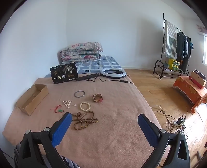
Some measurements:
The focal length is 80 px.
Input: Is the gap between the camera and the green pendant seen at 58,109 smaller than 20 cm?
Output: No.
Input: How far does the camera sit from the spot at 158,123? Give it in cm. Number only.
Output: 30.0
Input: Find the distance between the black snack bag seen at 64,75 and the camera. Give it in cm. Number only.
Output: 60.6
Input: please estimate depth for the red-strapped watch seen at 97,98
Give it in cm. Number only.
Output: 45.7
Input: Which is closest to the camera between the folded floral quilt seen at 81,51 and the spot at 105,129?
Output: spot at 105,129
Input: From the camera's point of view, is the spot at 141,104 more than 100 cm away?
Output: No.
